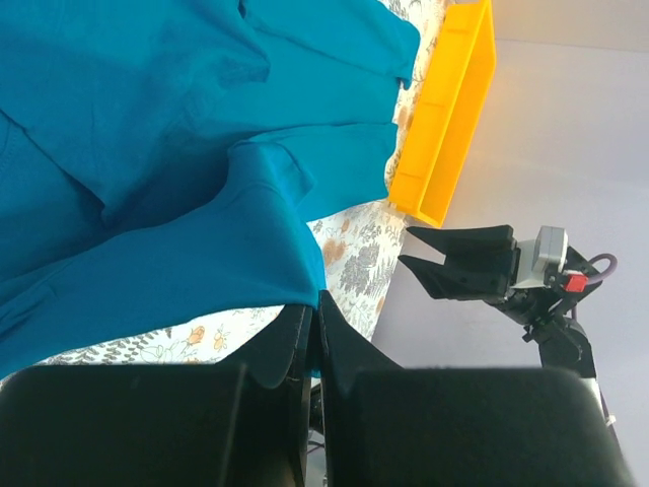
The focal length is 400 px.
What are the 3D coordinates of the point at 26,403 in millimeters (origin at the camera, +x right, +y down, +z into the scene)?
(-22, 12, 30)

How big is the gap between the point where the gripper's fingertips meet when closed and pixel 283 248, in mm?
48

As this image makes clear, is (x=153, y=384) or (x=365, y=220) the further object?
(x=365, y=220)

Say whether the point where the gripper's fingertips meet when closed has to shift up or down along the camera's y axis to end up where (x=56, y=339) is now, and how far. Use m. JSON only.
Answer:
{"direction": "down", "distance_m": 0.030}

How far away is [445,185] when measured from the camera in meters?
0.86

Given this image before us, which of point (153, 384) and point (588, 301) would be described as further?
point (588, 301)

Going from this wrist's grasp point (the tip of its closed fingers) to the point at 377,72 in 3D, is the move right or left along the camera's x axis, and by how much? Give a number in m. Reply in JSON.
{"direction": "right", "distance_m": 0.078}

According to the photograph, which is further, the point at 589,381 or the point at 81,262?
the point at 589,381

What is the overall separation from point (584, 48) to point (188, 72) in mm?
848

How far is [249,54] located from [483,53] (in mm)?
672

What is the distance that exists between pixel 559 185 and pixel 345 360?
0.87 m

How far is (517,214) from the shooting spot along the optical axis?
82.0cm

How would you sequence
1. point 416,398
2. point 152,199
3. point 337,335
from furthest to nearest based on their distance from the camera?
1. point 152,199
2. point 337,335
3. point 416,398

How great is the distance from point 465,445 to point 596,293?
900 millimetres

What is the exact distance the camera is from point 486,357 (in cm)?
84.1

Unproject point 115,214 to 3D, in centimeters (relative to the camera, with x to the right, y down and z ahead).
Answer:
(-12.4, -2.0, 24.3)

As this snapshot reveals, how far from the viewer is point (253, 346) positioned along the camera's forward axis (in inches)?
3.46

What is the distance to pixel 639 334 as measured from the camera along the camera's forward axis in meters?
0.72

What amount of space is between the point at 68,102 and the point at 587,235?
866 millimetres

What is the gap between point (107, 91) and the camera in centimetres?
22.0

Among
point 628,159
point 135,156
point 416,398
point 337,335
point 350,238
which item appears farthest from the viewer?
point 628,159

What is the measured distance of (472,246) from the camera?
19.11 inches

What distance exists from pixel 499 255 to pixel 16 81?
461mm

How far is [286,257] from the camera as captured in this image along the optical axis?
0.18 meters

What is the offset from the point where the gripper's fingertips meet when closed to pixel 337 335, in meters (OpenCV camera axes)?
(0.006, 0.003, -0.055)

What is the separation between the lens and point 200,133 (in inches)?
11.31

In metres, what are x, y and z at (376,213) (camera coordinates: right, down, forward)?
(0.102, -0.057, 0.673)
